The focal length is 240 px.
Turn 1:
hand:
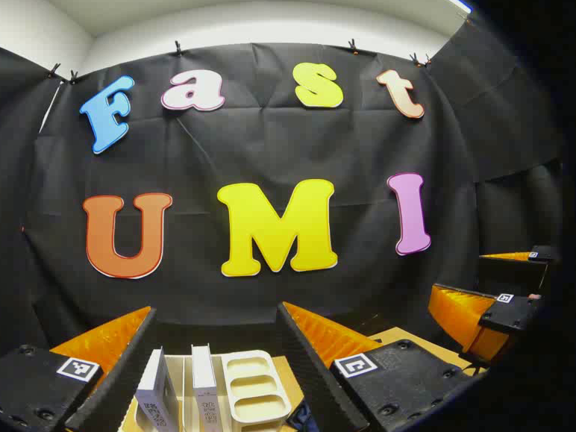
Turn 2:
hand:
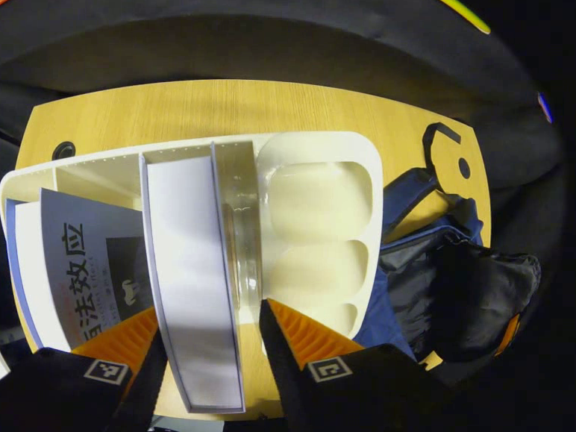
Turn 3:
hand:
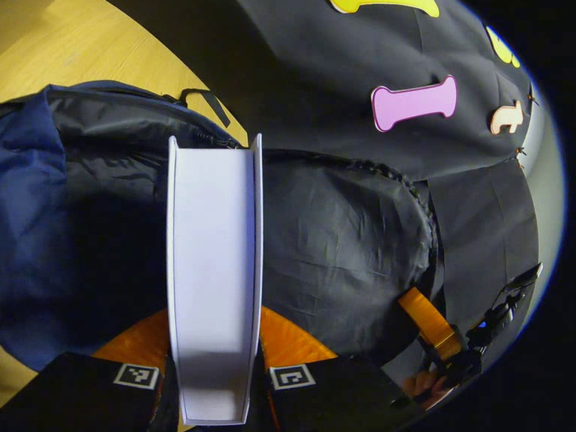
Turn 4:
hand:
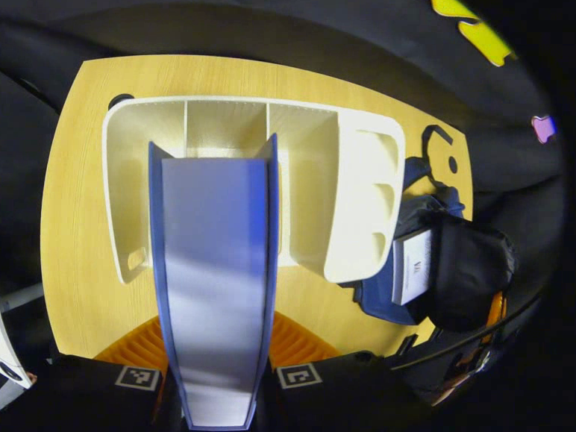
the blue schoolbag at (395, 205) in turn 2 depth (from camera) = 30.8 cm.
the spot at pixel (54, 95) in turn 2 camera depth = 21.8 cm.
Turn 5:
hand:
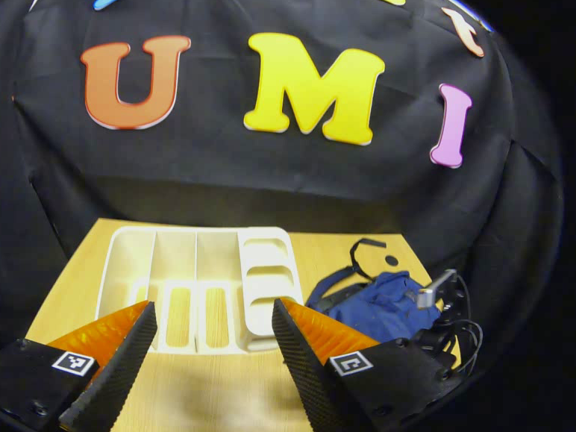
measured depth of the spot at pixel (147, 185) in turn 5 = 56.3 cm.
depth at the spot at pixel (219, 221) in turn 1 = 67.9 cm.
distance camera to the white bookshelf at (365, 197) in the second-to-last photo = 24.5 cm.
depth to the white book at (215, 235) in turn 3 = 9.6 cm.
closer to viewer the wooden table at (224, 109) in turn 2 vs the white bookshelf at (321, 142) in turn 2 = The white bookshelf.
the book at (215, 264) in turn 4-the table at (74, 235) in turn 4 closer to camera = The book.
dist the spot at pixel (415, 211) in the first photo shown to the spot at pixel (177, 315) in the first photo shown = 88.5 cm.
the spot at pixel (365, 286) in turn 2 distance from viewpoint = 16.8 cm.
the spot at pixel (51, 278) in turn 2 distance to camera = 6.2 cm.
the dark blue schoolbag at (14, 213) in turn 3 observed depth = 7.6 cm.
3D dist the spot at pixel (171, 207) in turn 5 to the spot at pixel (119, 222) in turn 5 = 17.8 cm.
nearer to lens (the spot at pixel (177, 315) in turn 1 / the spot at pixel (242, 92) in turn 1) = The spot at pixel (177, 315) in turn 1.
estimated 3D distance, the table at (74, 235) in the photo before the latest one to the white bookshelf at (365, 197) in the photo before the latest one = 42.6 cm.
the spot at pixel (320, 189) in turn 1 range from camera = 75.0 cm.
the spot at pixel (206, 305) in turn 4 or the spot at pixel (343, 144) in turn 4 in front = The spot at pixel (206, 305) in turn 4.
